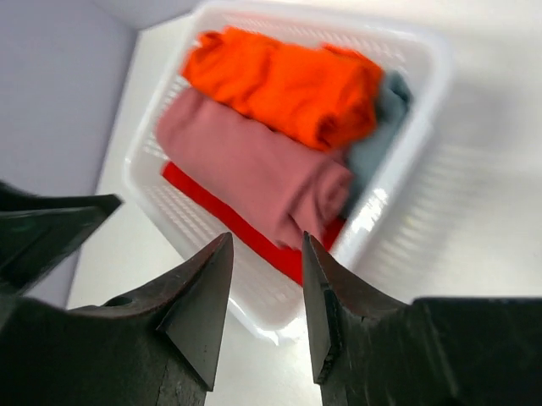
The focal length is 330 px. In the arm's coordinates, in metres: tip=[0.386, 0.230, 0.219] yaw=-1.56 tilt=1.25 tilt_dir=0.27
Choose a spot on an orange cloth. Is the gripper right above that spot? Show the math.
Orange cloth: at (315, 95)
Where the gripper would land: (411, 271)
Gap right in the picture ≈ -0.034 m
Gap up in the picture ≈ 0.145 m
Picture right, in the arm's axes = (cos(yaw), sin(yaw)) = (cos(-1.56), sin(-1.56)) = (0.011, -1.000)
Picture up, in the arm's axes = (-sin(yaw), cos(yaw)) = (1.000, 0.011)
Move = gap right × picture right + gap up × picture up = -0.034 × (0.011, -1.000) + 0.145 × (1.000, 0.011) = (0.145, 0.036) m
New position = tip + move = (0.386, 0.230) + (0.145, 0.036) = (0.531, 0.266) m
Length of the move = √(0.145² + 0.036²) = 0.149 m
Lined up (within 0.02 m)? 0.149 ≥ 0.02, so no
